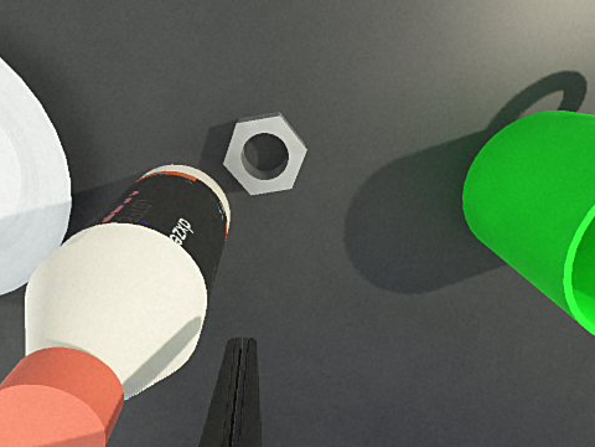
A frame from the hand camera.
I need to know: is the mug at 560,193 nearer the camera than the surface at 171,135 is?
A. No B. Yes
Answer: B.
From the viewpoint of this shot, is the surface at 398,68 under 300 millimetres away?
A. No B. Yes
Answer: B.
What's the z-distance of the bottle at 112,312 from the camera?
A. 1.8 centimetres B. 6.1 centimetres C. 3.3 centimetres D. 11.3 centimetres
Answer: D.
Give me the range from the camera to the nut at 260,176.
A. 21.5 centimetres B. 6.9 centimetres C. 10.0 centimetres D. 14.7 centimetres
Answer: A.
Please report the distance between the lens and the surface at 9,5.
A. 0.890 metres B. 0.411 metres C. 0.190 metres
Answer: C.
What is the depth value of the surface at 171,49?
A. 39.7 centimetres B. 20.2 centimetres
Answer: B.
